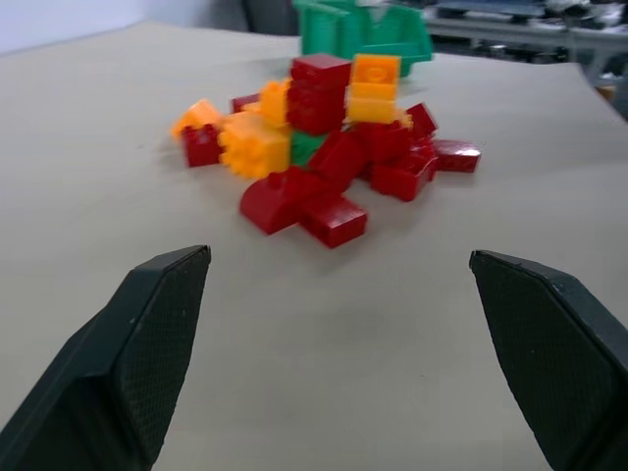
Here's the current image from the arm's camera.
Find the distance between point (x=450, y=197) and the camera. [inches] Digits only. 10.1
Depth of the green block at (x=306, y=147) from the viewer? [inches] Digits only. 10.2
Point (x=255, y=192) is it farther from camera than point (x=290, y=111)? no
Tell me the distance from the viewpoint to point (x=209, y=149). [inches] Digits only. 10.9
